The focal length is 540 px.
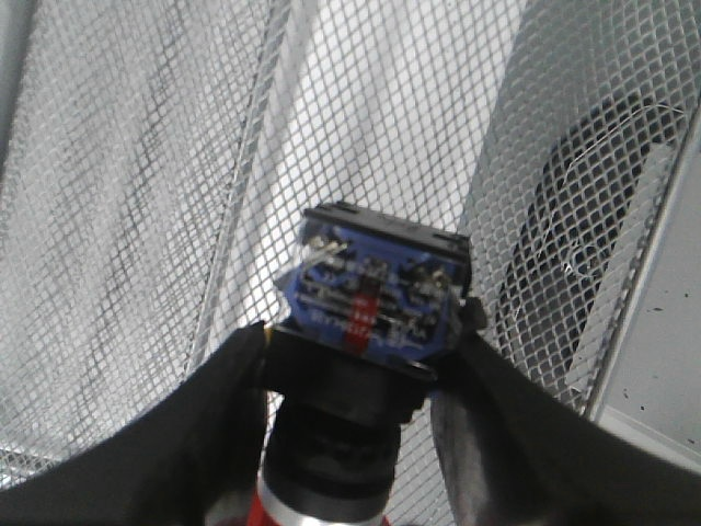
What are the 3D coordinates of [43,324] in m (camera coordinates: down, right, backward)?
(0.040, -0.143, -0.252)

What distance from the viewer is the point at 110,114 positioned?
0.237m

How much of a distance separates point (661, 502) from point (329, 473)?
61mm

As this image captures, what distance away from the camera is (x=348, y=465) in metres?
0.105

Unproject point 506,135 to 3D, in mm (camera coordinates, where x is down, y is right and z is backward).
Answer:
(-46, 69, -239)

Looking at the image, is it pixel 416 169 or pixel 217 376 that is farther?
pixel 416 169

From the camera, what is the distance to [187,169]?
0.800 ft

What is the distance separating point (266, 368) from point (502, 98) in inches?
6.93

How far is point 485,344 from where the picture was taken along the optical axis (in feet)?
0.348

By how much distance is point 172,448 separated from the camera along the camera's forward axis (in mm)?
69

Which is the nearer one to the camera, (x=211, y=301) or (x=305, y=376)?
(x=305, y=376)

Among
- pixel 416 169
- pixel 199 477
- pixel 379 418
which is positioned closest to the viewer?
pixel 199 477

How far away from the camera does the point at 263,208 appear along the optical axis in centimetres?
24.6

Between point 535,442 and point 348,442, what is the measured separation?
1.72 inches

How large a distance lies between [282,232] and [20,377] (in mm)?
145

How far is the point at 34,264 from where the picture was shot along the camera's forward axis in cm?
24.8

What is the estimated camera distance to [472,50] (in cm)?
23.4

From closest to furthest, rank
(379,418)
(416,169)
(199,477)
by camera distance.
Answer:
(199,477), (379,418), (416,169)

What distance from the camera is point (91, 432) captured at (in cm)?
26.3

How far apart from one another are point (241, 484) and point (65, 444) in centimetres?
20.8

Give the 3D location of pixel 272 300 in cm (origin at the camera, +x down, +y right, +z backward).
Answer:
(2.9, -3.7, -25.1)

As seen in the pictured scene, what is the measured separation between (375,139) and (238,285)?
0.092 metres
